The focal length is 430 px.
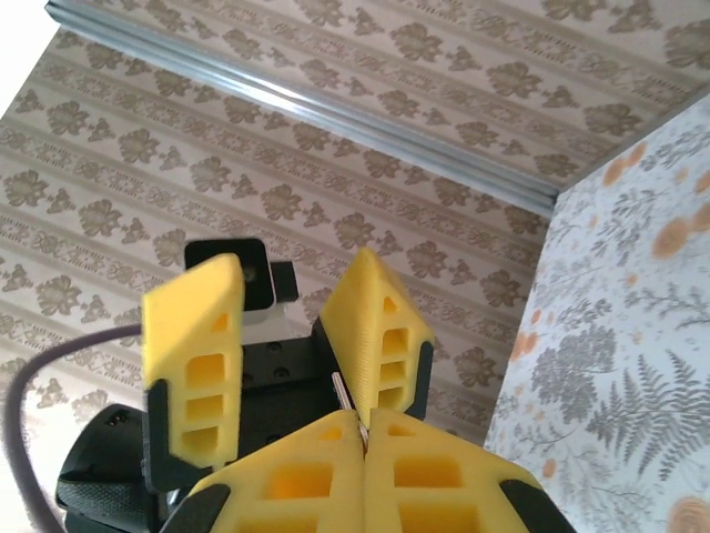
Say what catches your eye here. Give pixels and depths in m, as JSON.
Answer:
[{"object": "key", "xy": [341, 391], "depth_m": 0.180}]

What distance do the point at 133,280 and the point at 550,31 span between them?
2.266 feet

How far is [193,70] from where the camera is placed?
775 mm

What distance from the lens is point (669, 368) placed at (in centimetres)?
33.5

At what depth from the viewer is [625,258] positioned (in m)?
0.448

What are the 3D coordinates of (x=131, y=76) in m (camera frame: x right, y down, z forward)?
(-0.414, -0.347, 0.783)

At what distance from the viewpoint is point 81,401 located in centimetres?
67.1

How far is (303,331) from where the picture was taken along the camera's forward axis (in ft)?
2.342

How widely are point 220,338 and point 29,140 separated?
0.864 metres

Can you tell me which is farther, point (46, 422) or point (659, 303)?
point (46, 422)

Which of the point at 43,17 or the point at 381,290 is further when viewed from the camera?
the point at 43,17

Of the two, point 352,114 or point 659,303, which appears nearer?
point 659,303

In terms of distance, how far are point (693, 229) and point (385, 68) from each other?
1.456 feet

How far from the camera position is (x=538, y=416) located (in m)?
0.495

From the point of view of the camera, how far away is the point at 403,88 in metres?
0.660

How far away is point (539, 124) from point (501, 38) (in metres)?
0.163

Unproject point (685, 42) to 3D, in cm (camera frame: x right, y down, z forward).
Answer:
(32.3, -22.1, 42.4)

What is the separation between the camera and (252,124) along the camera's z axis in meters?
0.778
